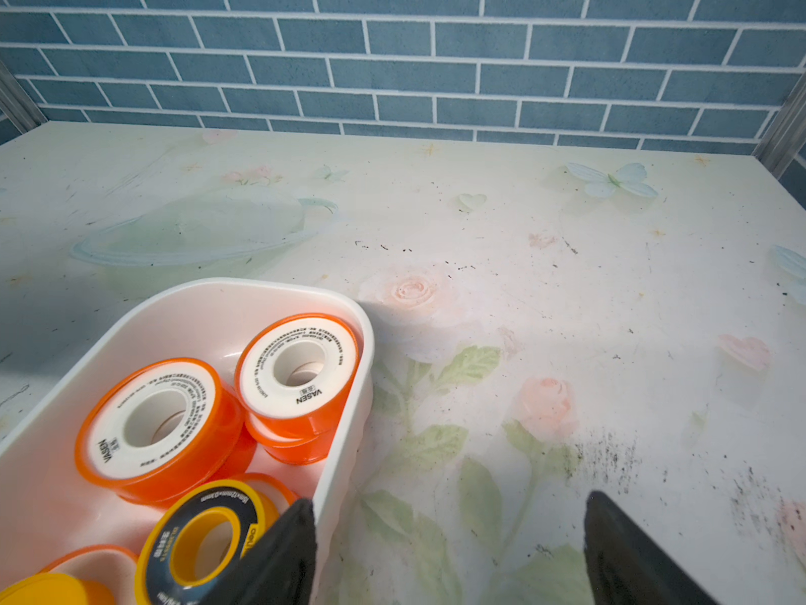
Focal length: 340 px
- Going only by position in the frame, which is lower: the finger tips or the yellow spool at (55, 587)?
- the yellow spool at (55, 587)
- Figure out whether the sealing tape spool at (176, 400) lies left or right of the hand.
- left
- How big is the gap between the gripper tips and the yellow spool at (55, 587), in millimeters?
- approximately 198 mm
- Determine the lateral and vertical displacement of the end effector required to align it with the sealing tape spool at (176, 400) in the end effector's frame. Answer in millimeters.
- left by 159 mm, then down by 45 mm
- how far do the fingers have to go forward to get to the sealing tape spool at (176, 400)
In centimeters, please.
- approximately 9.6 cm
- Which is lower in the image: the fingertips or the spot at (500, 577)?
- the spot at (500, 577)
